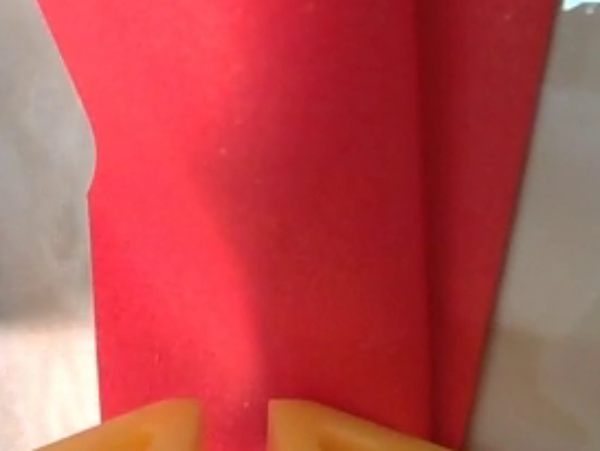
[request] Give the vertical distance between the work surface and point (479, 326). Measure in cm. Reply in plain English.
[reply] Point (479, 326) is 0.0 cm above the work surface.
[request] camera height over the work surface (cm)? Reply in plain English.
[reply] The lens's height over the work surface is 6.1 cm.
